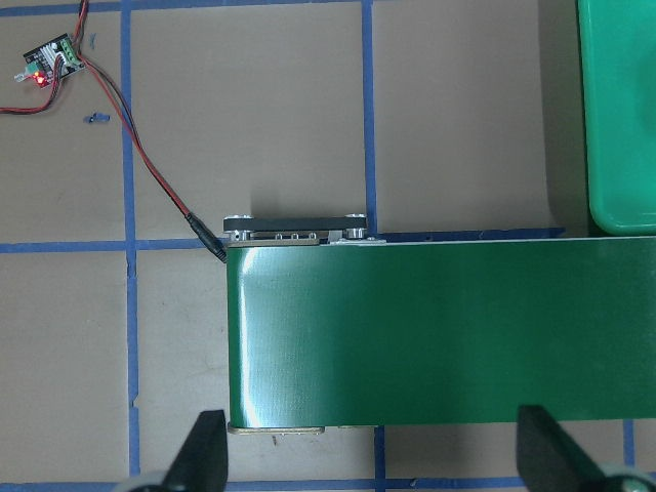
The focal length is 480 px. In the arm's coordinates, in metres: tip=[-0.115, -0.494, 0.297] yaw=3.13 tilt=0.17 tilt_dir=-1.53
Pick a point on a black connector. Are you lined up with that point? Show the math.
Black connector: at (212, 243)
Going straight down, the gripper lands at: (351, 332)
Offset right in the image ≈ -0.132 m
Offset up in the image ≈ 0.080 m
Image right, in the arm's axes = (cos(yaw), sin(yaw)) = (cos(3.13), sin(3.13)) = (-1.000, 0.012)
Image up, in the arm's axes = (-sin(yaw), cos(yaw)) = (-0.012, -1.000)
Move = offset right · image right + offset up · image up = -0.132 · (-1.000, 0.012) + 0.080 · (-0.012, -1.000) = (0.131, -0.082) m
Target = tip + move = (-0.115, -0.494) + (0.131, -0.082) = (0.016, -0.576) m
Distance to move = √(0.131² + (-0.082)²) = 0.155 m
Lined up (within 0.02 m)? 0.155 ≥ 0.02, so no
